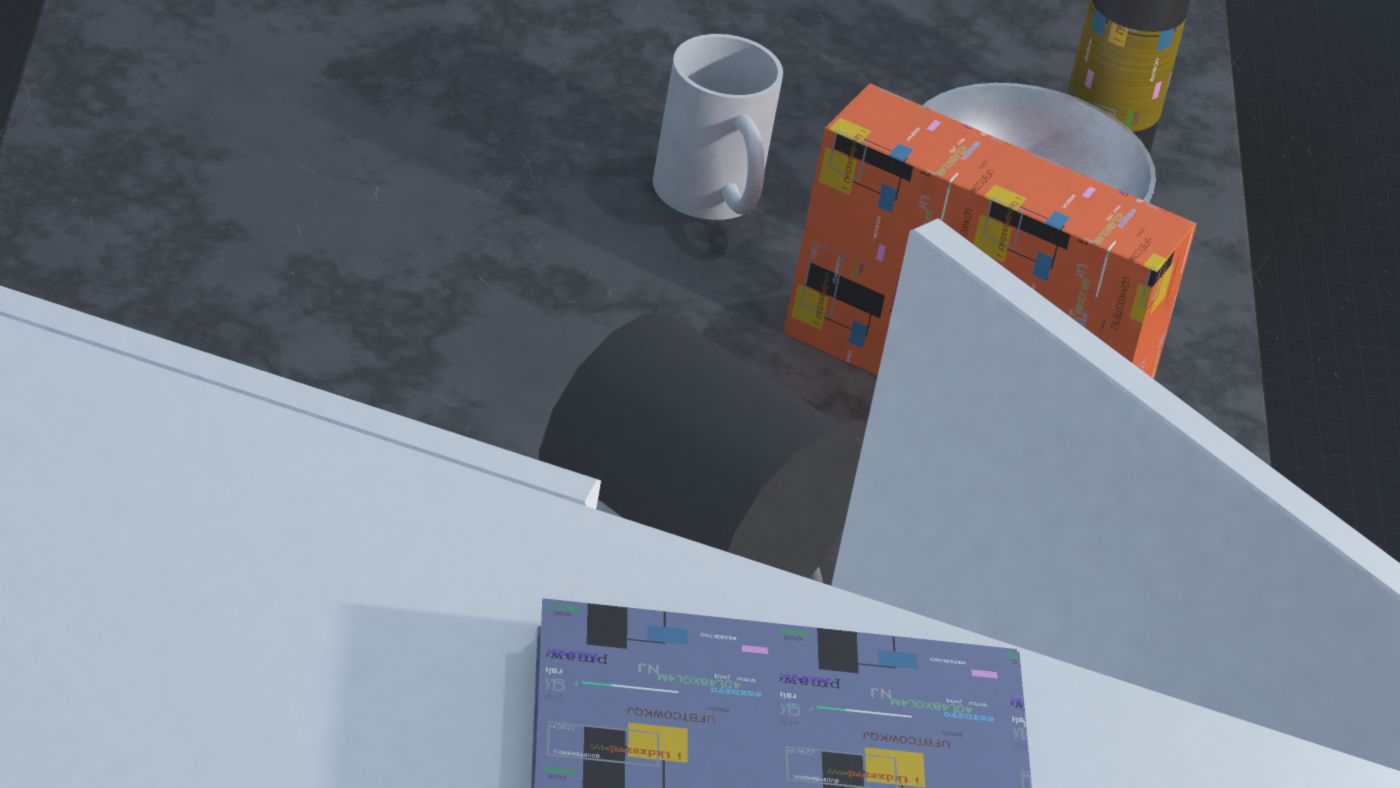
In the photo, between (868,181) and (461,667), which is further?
(868,181)

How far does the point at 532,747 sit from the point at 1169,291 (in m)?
1.163

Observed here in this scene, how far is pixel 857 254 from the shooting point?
2382mm

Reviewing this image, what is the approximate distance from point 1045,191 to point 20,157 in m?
0.610

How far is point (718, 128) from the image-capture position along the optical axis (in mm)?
2474

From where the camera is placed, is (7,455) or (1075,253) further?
(1075,253)

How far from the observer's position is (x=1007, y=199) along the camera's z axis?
231.7 centimetres

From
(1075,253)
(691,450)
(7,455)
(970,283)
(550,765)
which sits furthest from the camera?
(1075,253)

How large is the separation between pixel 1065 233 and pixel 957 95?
0.260m

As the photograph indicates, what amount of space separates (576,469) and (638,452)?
35 millimetres

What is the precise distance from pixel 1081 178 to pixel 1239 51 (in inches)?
65.08

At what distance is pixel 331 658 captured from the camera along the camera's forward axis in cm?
124.5

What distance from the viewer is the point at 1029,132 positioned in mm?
2567

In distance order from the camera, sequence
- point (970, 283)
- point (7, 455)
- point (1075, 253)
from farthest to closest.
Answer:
point (1075, 253) > point (970, 283) > point (7, 455)

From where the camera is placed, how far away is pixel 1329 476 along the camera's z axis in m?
3.472

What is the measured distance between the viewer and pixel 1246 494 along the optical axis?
54.18 inches

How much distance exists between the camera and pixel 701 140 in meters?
2.482

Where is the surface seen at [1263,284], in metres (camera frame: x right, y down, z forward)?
(0.495, -0.096, 3.670)

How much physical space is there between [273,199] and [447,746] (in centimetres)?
127.7

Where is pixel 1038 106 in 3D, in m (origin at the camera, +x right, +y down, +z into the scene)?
(0.208, -0.176, 2.560)

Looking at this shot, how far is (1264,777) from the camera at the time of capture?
4.147 ft

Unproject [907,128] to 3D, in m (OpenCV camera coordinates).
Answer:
(0.117, -0.150, 2.357)

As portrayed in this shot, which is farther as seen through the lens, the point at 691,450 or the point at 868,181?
the point at 868,181
